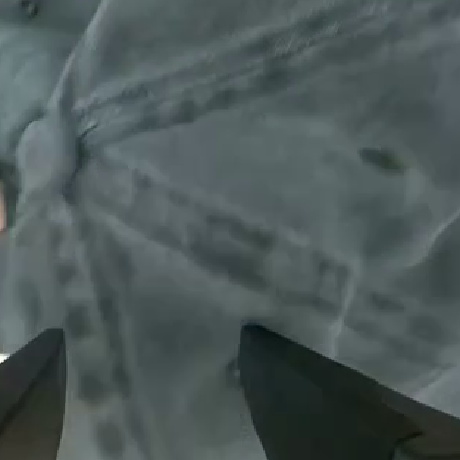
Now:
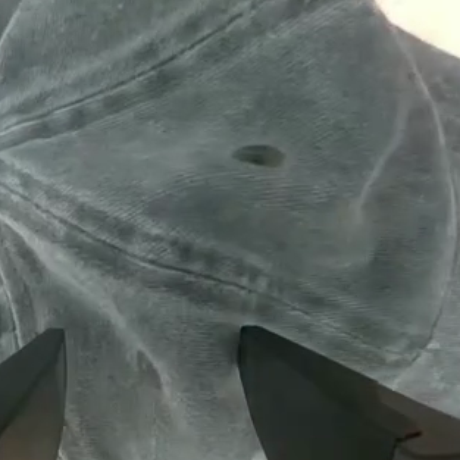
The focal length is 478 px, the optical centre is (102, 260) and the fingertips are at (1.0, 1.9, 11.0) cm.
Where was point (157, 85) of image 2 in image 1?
[270, 82]
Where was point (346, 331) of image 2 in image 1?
[406, 332]
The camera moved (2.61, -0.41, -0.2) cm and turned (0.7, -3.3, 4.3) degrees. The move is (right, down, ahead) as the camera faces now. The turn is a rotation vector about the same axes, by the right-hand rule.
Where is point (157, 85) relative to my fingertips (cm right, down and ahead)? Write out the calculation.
In image 1: (270, 82)
Lens distortion: small
With the camera's turn undone = (270, 82) rotated by (-0.7, 3.3, -4.3) degrees = (287, 72)
Disparity in x = 287 - 157 = 130 px
Pixels from centre = 287 - 102 = 185 px
Depth = (focal length * move right - pixels from centre * move ahead) / disparity = (478 * 2.61 - 185 * (-0.2)) / 130 = (1247.58 - (-37)) / 130 = 1284.58 / 130 = 9.9 cm
Right of the camera = (x - centre x) * depth / focal length = (157 - 102) * 9.9 / 478 = 1.1 cm
Down from the camera = (y - centre y) * depth / focal length = (85 - 260) * 9.9 / 478 = -3.6 cm
From the fingertips = (right, down, depth) - fingertips = (1.1, -3.6, 9.9) - (1.0, 1.9, 11.0) = (0.1, -5.5, -1.1) cm
Would closing now pinch that exact spot? no
